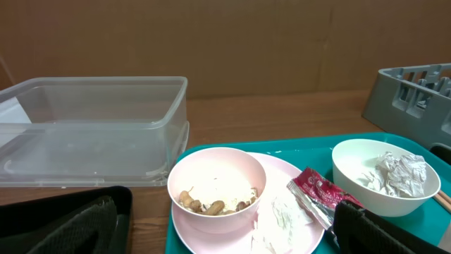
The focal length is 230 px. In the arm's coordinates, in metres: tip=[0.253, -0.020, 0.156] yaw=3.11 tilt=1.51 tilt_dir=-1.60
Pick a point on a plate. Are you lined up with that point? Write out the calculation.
Plate: at (196, 238)
Going straight down, the gripper lands: below the picture
Gap right in the picture: about -0.032 m
Gap up in the picture: about 0.093 m
Picture right, in the arm's axes = (cos(yaw), sin(yaw)) = (cos(3.11), sin(3.11)) = (-1.000, 0.032)
Picture up, in the arm's axes = (-sin(yaw), cos(yaw)) = (-0.032, -1.000)
Move = gap right * picture right + gap up * picture up = -0.032 * (-1.000, 0.032) + 0.093 * (-0.032, -1.000) = (0.029, -0.094) m
Goal = tip + move = (0.253, -0.020) + (0.029, -0.094) = (0.282, -0.114) m
Length of the move = sqrt(0.029^2 + (-0.094)^2) = 0.098 m
Lined up (within 0.02 m)? 0.098 >= 0.02, so no
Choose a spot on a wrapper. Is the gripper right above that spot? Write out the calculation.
Wrapper: at (318, 190)
Going straight down, the gripper lands: below the picture
Gap right in the picture: about 0.104 m
Gap up in the picture: about 0.121 m
Picture right, in the arm's axes = (cos(yaw), sin(yaw)) = (cos(3.11), sin(3.11)) = (-1.000, 0.032)
Picture up, in the arm's axes = (-sin(yaw), cos(yaw)) = (-0.032, -1.000)
Move = gap right * picture right + gap up * picture up = 0.104 * (-1.000, 0.032) + 0.121 * (-0.032, -1.000) = (-0.108, -0.118) m
Goal = tip + move = (0.253, -0.020) + (-0.108, -0.118) = (0.145, -0.138) m
Length of the move = sqrt((-0.108)^2 + (-0.118)^2) = 0.160 m
Lined up (within 0.02 m)? 0.160 >= 0.02, so no
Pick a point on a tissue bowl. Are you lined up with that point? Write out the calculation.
Tissue bowl: at (385, 176)
Going straight down, the gripper lands: below the picture
Gap right in the picture: about 0.216 m
Gap up in the picture: about 0.169 m
Picture right, in the arm's axes = (cos(yaw), sin(yaw)) = (cos(3.11), sin(3.11)) = (-1.000, 0.032)
Picture up, in the arm's axes = (-sin(yaw), cos(yaw)) = (-0.032, -1.000)
Move = gap right * picture right + gap up * picture up = 0.216 * (-1.000, 0.032) + 0.169 * (-0.032, -1.000) = (-0.221, -0.162) m
Goal = tip + move = (0.253, -0.020) + (-0.221, -0.162) = (0.032, -0.182) m
Length of the move = sqrt((-0.221)^2 + (-0.162)^2) = 0.274 m
Lined up (within 0.02 m)? 0.274 >= 0.02, so no
